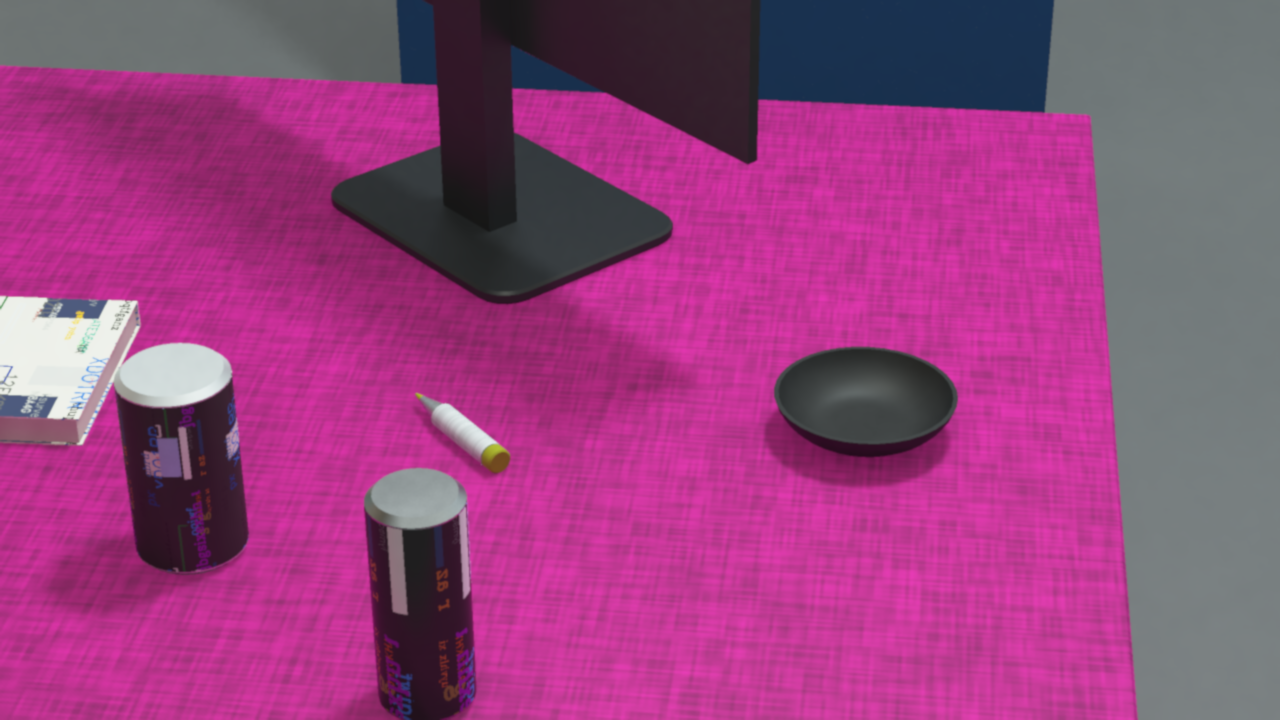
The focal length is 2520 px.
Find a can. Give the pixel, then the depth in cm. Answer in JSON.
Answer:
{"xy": [421, 594], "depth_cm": 129.7}

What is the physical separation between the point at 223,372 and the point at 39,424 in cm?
21.1

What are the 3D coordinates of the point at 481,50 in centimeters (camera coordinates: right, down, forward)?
(-10.8, -21.2, 172.5)

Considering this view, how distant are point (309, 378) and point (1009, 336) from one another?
466 mm

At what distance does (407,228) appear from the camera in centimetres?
180.3

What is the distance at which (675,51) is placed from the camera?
160.2 cm

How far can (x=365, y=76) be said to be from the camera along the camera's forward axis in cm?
352.4

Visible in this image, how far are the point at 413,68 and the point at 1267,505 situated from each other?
1.281 meters

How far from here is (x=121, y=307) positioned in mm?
1689

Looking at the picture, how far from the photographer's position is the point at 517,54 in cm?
326.4

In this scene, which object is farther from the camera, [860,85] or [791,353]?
[860,85]

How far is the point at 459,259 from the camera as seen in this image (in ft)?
5.787

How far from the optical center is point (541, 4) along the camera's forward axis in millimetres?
1698

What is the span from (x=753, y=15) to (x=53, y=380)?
1.647 ft

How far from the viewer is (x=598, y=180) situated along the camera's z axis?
1.866 m

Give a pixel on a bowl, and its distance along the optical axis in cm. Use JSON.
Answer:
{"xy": [865, 400], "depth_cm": 161.3}

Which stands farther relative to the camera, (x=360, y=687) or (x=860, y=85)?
(x=860, y=85)

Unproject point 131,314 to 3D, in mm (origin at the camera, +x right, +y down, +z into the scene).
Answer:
(-341, -31, 1691)

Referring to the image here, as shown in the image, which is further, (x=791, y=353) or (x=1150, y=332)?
(x=1150, y=332)
